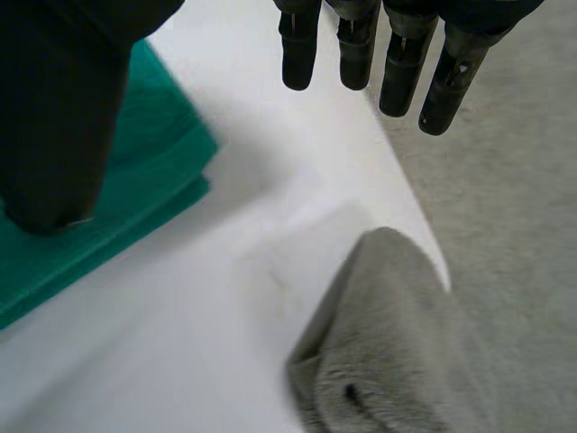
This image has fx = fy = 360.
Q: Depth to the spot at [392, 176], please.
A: Approximately 0.502m.
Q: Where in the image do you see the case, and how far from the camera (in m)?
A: I can't spot any case.
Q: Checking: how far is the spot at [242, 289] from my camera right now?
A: It's roughly 0.201m from the lens.
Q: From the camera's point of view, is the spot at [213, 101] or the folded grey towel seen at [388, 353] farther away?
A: The spot at [213, 101] lies farther out.
